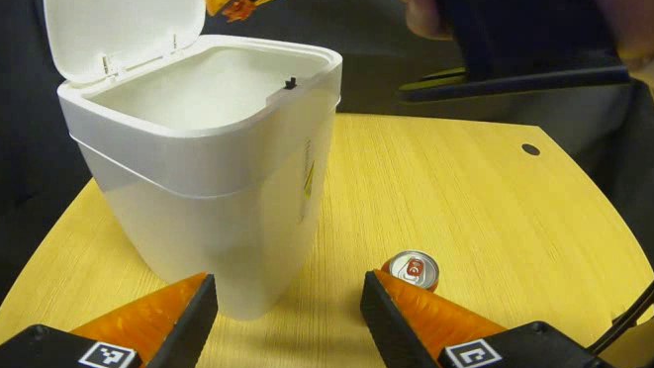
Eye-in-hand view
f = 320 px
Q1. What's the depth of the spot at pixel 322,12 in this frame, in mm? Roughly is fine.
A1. 505 mm

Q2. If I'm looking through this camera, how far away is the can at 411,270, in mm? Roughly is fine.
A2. 288 mm

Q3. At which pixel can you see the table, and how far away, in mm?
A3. 454,203, 496 mm

